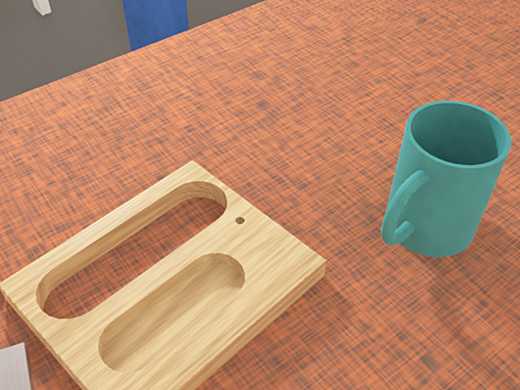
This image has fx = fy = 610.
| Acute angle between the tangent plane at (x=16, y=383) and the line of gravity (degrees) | 90 deg |
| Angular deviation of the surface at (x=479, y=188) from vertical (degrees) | 0 deg |
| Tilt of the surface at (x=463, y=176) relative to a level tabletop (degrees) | 90 deg |
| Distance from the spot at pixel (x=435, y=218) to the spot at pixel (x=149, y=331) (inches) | 8.7 inches |
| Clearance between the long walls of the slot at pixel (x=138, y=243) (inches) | 1.9 inches |
